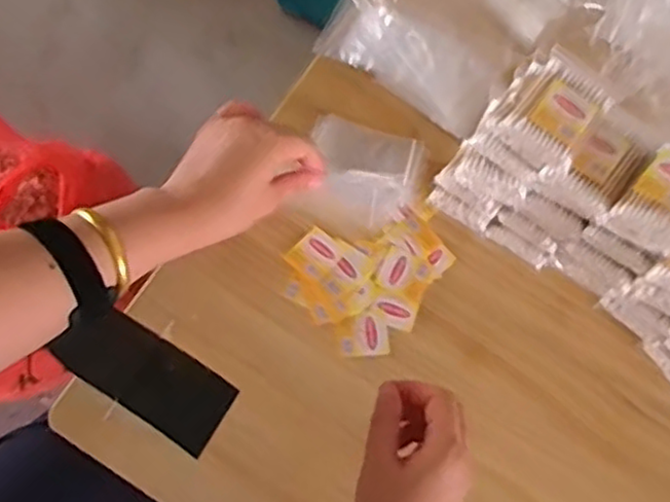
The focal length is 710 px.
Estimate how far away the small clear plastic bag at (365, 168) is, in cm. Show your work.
Endpoints: (310, 137), (422, 172)
Physical span ≈ 10.6 cm
Span in pixels = sqrt((422 - 310)^2 + (172 - 137)^2) = 117 px
Distance from the camera = focal length * physical span / span in pixels = 710 * 10.6 / 117 = 64.3 cm
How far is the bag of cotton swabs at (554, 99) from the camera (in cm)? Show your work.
Endpoints: (585, 67), (511, 148)
Physical span ≈ 8.5 cm
Span in pixels = sqrt((585 - 511)^2 + (148 - 67)^2) = 110 px
Distance from the camera = focal length * physical span / span in pixels = 710 * 8.5 / 110 = 54.9 cm
